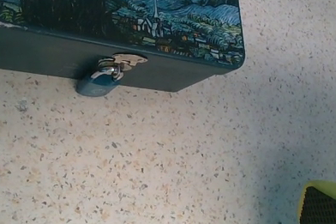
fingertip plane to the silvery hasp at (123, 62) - 12.2 centimetres
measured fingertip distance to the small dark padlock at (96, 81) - 14.1 centimetres
